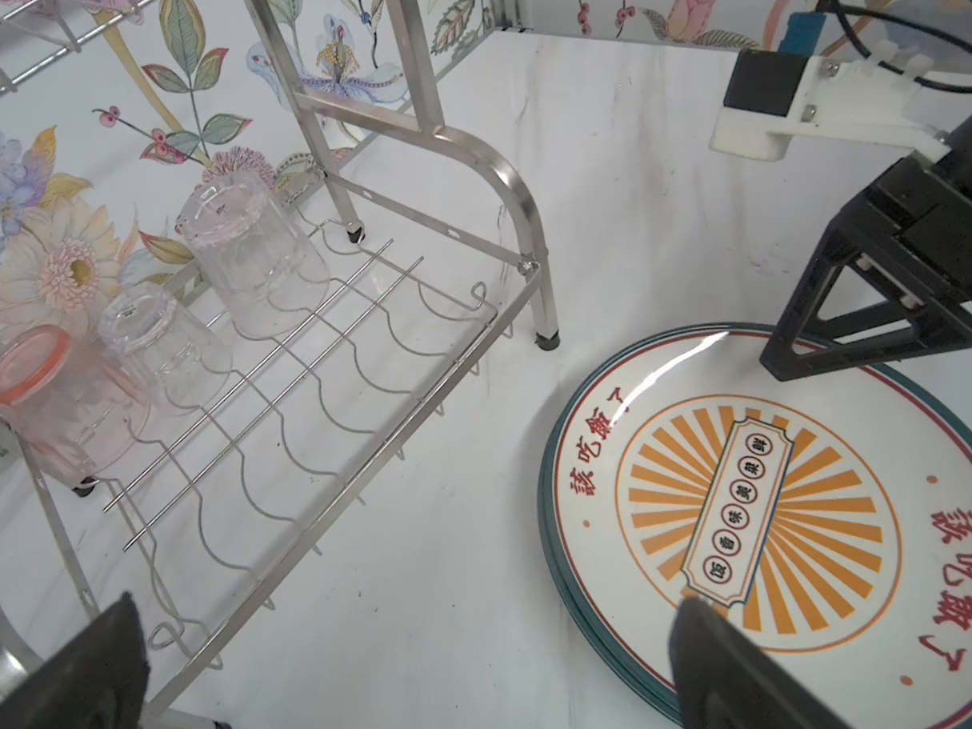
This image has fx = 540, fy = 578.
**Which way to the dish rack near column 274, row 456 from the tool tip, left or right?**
left

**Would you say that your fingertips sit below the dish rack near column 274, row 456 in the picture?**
yes

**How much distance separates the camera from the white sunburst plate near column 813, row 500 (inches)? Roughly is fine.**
11 inches

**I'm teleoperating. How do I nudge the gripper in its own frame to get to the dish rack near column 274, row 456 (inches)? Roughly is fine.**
left 4 inches; down 7 inches; forward 10 inches

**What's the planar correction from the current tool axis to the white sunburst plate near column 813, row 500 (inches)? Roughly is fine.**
right 8 inches; down 4 inches

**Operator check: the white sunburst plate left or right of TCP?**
right

